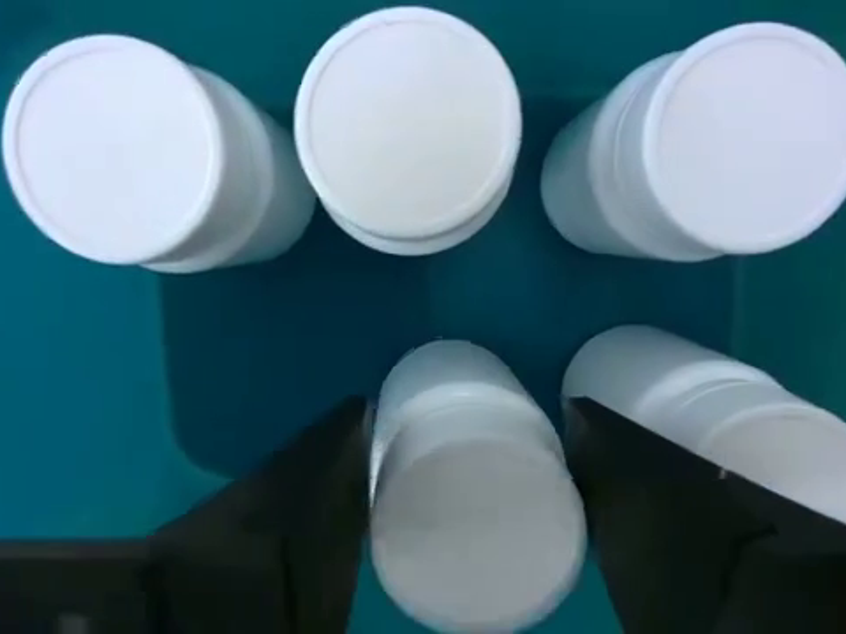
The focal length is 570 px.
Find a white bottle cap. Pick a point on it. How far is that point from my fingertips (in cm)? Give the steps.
Where the fingertips would meet: pixel (471, 422), depth: about 11.0 cm
White bottle cap: pixel (408, 97), depth: about 8.7 cm
Ahead = object depth - fingertip depth = 8.7 - 11.0 = -2.3 cm
Right of the fingertips: about -1.2 cm
Down from the fingertips: about -5.3 cm
Total distance = sqrt(ahead^2 + right^2 + down^2) = sqrt((-2.3)^2 + (-1.2)^2 + (-5.3)^2) = 5.9 cm
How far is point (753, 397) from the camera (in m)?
0.098
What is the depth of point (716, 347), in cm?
16.5
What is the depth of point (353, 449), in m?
0.085
